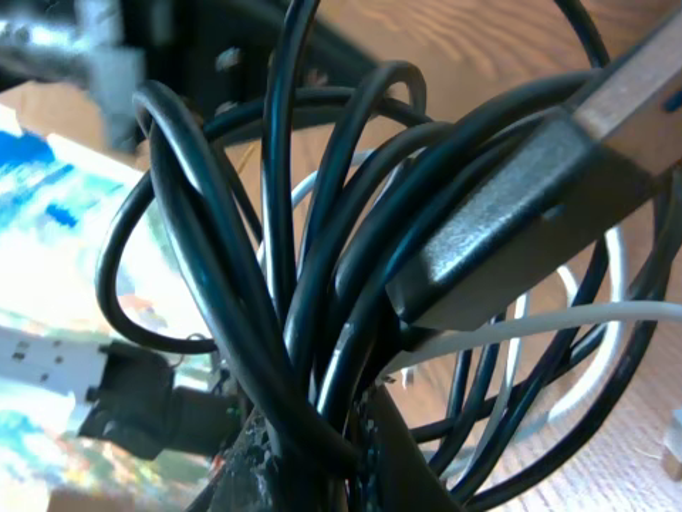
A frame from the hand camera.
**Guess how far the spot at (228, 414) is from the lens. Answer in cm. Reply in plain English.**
Relative to the camera, the spot at (228, 414) sits at a depth of 45.5 cm.

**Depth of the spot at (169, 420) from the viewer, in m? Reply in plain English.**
Relative to the camera, the spot at (169, 420) sits at a depth of 0.417 m.

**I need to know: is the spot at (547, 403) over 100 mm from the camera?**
yes

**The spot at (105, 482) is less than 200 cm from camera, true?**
yes

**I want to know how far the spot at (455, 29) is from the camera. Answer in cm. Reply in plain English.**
The distance between the lens and the spot at (455, 29) is 44.6 cm.

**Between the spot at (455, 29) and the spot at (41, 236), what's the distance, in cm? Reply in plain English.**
Measured point to point, the spot at (455, 29) and the spot at (41, 236) are 85.5 cm apart.

